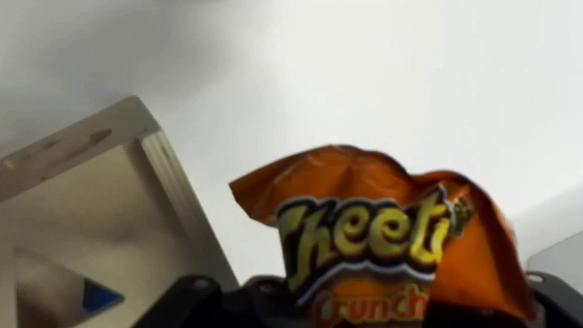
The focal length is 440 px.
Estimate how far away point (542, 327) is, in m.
0.103
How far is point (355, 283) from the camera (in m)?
0.109
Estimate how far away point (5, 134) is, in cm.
27.7
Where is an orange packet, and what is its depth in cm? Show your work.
Location: (397, 241)
Endpoints: (287, 280), (497, 206)
Size in the image = sqrt((497 - 287)^2 + (280 - 206)^2) = 223 px
Physical size ≈ 5.5 cm
Depth = focal length * physical size / size in the image = 440 * 5.5 / 223 = 10.9 cm
